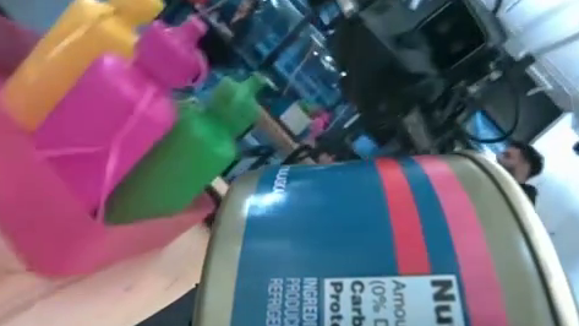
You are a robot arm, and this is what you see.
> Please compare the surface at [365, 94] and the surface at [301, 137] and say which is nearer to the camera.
surface at [365, 94]
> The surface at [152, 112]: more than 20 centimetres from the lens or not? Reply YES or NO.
YES
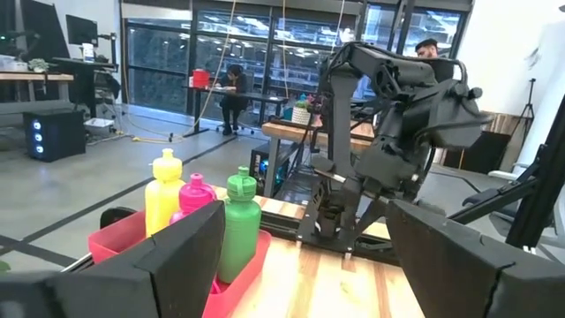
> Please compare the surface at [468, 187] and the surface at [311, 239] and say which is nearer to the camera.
surface at [311, 239]
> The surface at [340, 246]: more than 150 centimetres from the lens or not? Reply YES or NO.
NO
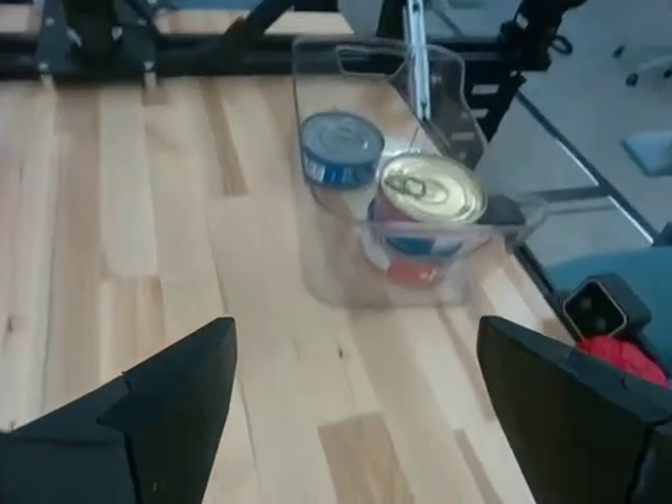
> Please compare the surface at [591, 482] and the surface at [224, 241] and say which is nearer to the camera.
surface at [591, 482]
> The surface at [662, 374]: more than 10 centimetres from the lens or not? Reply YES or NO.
YES
